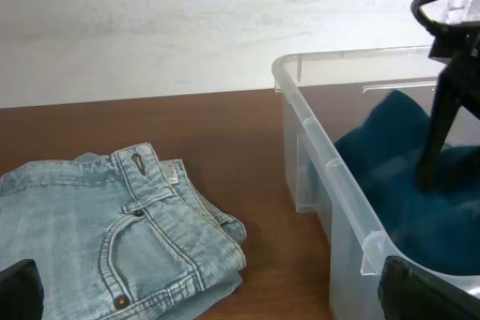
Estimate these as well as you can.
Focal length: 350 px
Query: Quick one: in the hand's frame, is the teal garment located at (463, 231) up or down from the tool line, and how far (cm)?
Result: 7.2 centimetres down
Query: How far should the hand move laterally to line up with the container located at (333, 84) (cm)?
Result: 12.3 centimetres right
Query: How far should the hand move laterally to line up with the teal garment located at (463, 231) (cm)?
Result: 16.4 centimetres right
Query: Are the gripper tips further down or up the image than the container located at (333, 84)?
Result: down
